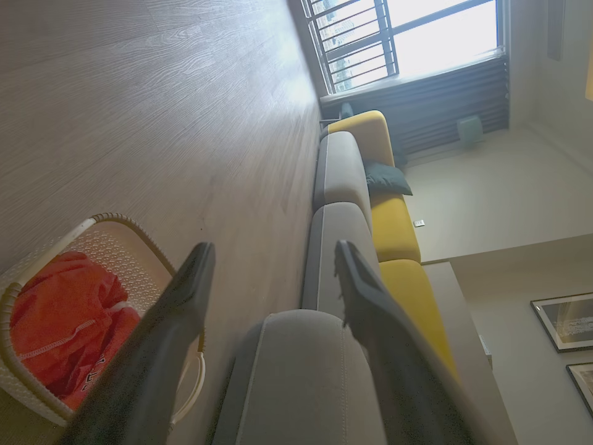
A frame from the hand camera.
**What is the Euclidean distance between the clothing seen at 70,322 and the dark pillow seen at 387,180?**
2.72 m.

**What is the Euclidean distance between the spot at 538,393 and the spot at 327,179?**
1.95 m.

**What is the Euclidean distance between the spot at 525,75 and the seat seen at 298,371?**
4.27 m.

